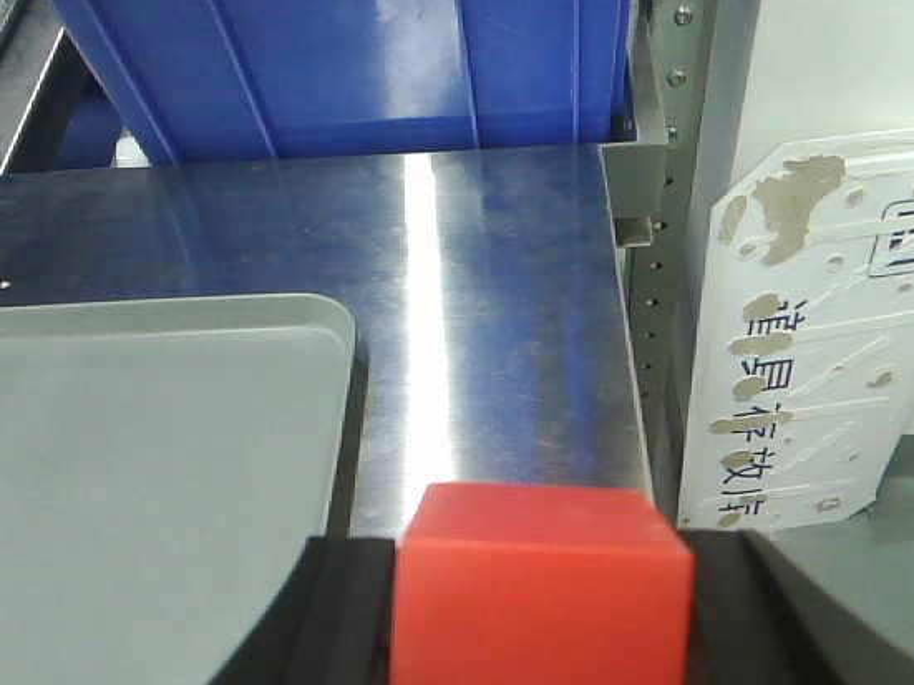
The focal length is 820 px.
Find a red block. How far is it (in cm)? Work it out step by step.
Position in the image: (541, 629)
Endpoints: (389, 635), (689, 648)
Apparent size = √((689 - 389)² + (648 - 635)²) = 300 px
Actual size ≈ 3.2 cm
Depth = focal length · actual size / apparent size = 820 · 3.2 / 300 = 8.7 cm
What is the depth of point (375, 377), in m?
0.41
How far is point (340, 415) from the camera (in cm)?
36.7
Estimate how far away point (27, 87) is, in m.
0.59
